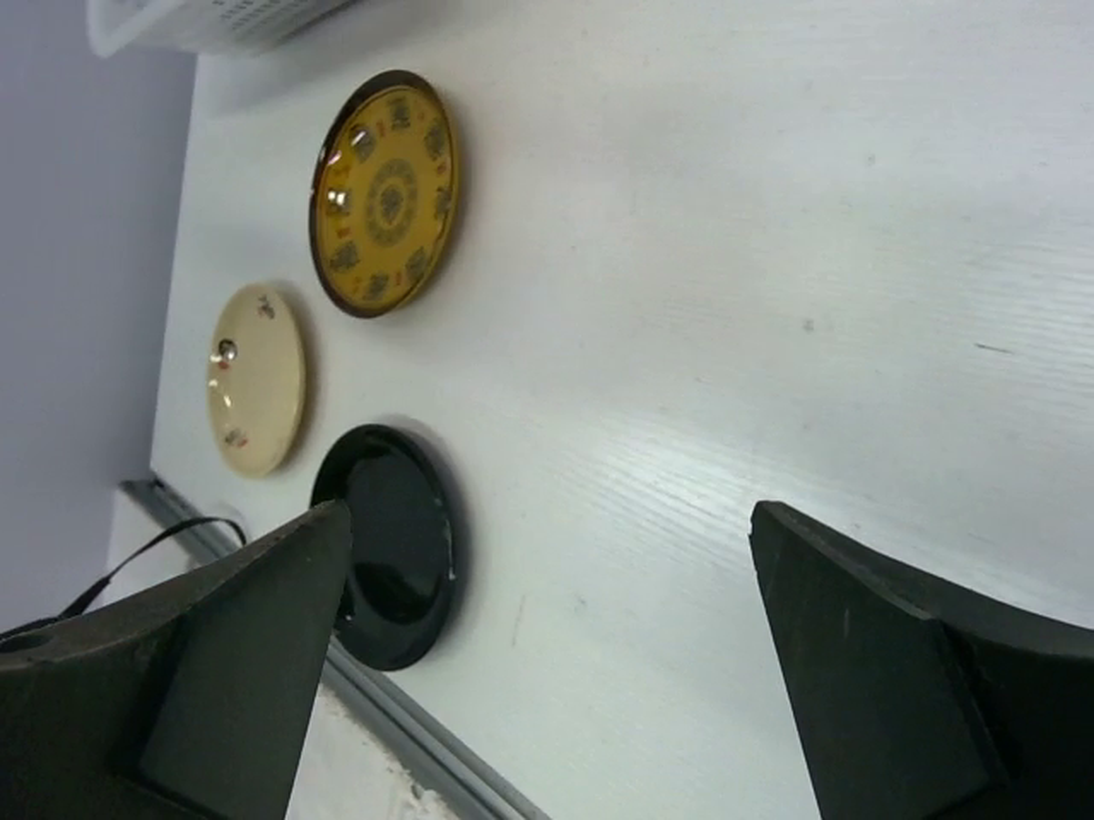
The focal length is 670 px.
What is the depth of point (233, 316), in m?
0.54
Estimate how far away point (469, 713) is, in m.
0.38
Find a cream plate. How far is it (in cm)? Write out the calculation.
Pixel: (257, 351)
Endpoints: (255, 286), (255, 475)
Size in pixels = 475 - 286 = 189 px
Actual size ≈ 14.7 cm
Depth = focal length · actual size / size in pixels = 670 · 14.7 / 189 = 52.1 cm
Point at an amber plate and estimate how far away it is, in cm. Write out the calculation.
Pixel: (385, 183)
Endpoints: (364, 316), (405, 71)
Size in pixels = √((405 - 364)² + (316 - 71)²) = 248 px
Actual size ≈ 14.8 cm
Depth = focal length · actual size / size in pixels = 670 · 14.8 / 248 = 40.0 cm
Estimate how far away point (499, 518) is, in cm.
36.1
